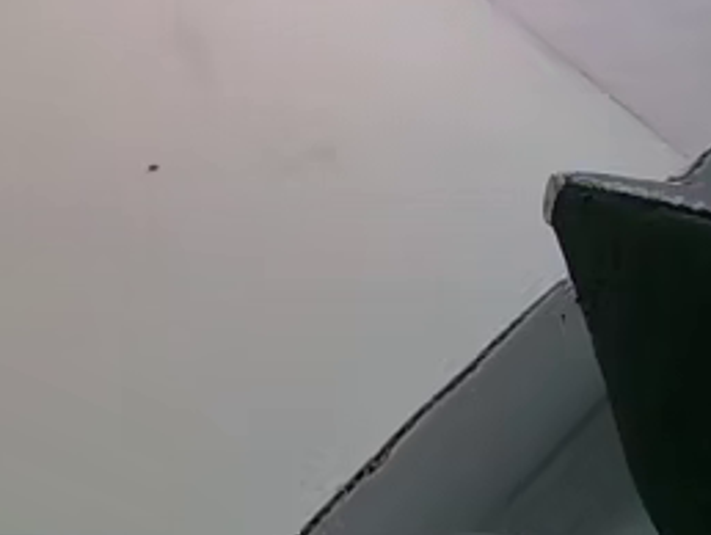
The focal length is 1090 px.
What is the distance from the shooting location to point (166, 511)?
0.761ft

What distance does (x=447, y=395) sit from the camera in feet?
0.465

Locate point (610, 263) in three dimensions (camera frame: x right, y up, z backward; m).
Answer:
(0.021, 0.001, -0.100)

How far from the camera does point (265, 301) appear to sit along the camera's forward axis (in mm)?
263

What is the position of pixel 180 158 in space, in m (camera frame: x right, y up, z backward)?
(-0.046, 0.029, -0.286)

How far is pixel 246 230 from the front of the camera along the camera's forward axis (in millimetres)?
274

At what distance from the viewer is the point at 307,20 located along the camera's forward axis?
318mm

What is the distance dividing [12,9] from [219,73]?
0.226 ft

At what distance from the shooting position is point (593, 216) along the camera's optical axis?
10.2 cm

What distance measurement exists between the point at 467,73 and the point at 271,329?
9.9 centimetres

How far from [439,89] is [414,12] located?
31 millimetres

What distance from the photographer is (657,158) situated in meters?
0.296

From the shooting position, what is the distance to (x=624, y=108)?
12.00 inches

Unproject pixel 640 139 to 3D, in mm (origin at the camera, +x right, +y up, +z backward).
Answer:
(73, 34, -299)

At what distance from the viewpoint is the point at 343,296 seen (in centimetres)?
26.6
